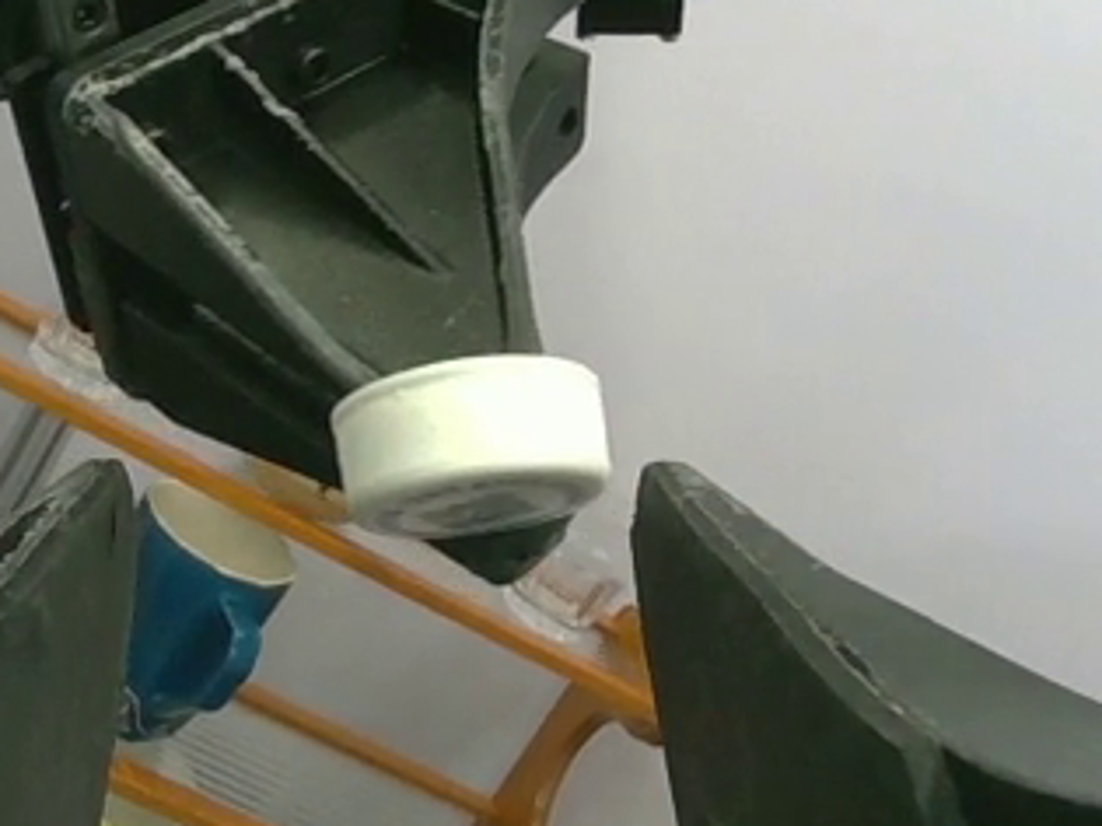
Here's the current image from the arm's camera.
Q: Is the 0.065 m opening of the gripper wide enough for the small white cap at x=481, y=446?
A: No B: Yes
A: B
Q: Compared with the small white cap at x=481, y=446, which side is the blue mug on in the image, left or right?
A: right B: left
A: B
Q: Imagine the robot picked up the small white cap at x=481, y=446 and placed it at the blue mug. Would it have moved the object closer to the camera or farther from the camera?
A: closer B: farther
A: B
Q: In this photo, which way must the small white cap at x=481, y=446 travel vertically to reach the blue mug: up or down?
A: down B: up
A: A
